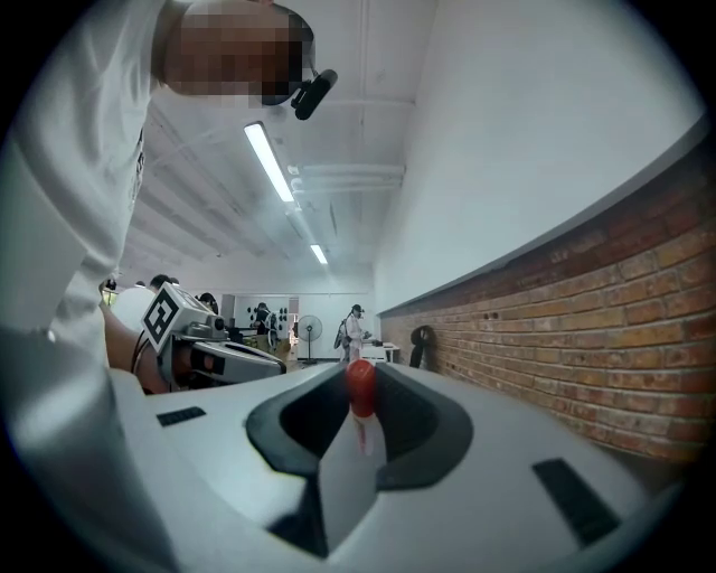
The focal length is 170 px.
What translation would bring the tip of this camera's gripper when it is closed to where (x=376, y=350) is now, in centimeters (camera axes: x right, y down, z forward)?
(20.9, 81.9, 197.7)

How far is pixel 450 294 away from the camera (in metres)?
1.151

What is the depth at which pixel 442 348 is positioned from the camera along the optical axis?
124.6 centimetres

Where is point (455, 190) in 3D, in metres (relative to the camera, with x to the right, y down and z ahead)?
(0.522, -0.507, 0.792)

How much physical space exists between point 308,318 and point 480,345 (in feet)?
15.153

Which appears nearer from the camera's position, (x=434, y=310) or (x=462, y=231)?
(x=462, y=231)

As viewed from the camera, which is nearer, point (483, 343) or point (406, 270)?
point (483, 343)

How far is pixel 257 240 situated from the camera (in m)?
4.170

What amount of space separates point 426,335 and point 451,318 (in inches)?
15.93

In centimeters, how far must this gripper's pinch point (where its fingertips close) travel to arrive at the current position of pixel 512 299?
84.0

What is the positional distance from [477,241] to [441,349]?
0.949 meters

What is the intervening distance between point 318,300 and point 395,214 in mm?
3521

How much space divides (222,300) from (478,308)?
21.898 ft

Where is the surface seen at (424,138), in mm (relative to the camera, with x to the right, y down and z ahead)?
(506, -1149, 1053)

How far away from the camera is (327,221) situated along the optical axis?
2.617 meters

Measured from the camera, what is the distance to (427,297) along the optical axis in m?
1.553

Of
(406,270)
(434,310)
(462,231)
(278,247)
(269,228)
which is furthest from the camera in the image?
(278,247)

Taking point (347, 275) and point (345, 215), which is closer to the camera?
point (345, 215)

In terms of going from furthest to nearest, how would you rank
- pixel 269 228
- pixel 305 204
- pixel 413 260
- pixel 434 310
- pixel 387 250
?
pixel 269 228
pixel 387 250
pixel 305 204
pixel 413 260
pixel 434 310

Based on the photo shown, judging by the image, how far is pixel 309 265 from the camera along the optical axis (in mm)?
5073

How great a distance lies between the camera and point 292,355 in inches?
186.24

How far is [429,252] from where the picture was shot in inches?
47.95

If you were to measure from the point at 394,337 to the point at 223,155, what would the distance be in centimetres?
401.6

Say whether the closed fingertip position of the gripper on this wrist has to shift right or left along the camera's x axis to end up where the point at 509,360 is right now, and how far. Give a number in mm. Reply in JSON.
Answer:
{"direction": "right", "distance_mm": 686}

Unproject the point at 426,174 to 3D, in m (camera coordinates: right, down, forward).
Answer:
(0.506, -0.837, 1.120)

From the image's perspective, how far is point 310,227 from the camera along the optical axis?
109.62 inches

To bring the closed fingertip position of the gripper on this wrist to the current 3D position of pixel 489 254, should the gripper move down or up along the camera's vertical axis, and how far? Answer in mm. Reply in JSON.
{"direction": "up", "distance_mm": 171}
